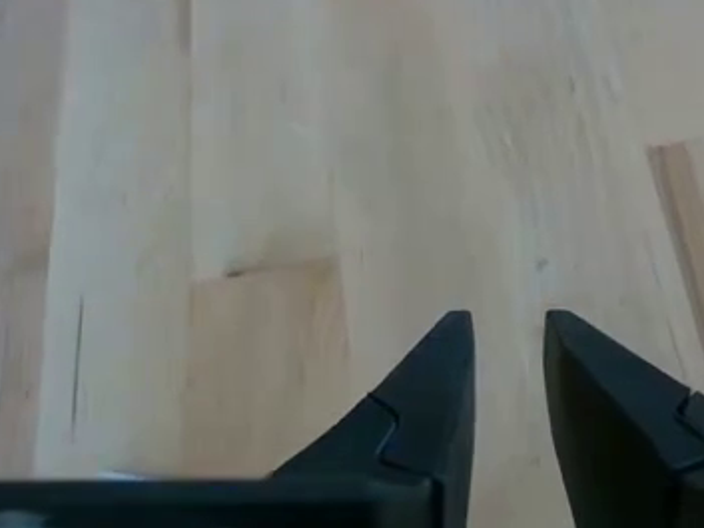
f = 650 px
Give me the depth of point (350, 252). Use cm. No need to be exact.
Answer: 18 cm
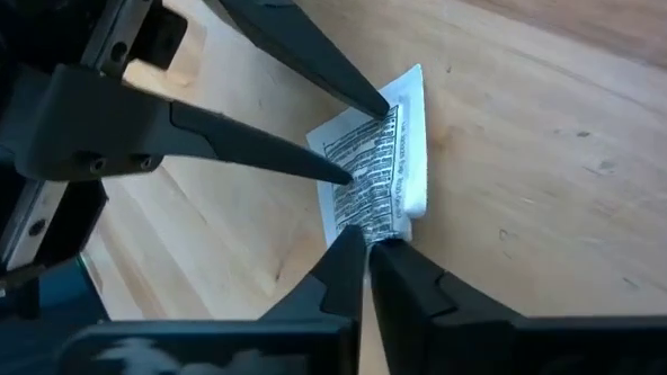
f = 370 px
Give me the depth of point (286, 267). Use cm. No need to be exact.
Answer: 14 cm
